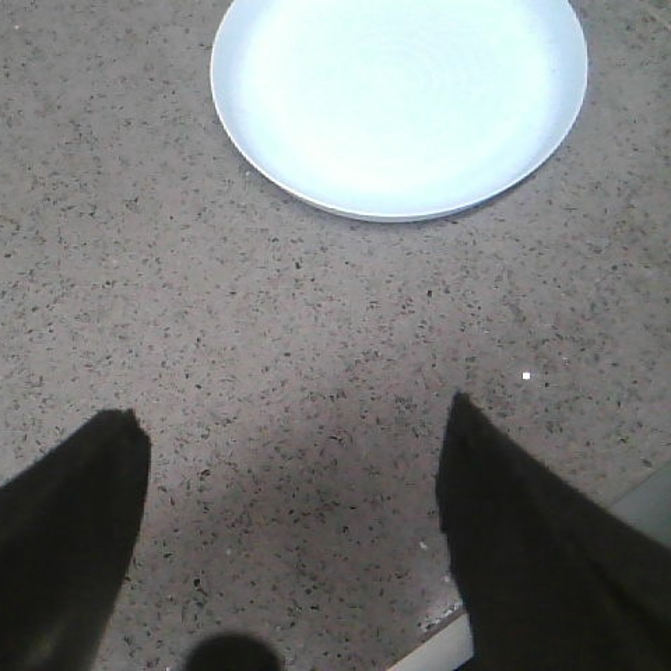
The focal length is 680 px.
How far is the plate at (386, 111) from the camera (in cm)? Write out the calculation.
Physical size ≈ 17.3 cm
Opposite edges: (217, 110), (579, 110)
Size in the image = 579 − 217 = 362 px
Depth = focal length × physical size / size in the image = 680 × 17.3 / 362 = 32.5 cm
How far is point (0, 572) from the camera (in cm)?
7.4
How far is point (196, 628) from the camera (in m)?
0.263
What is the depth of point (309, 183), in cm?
32.9
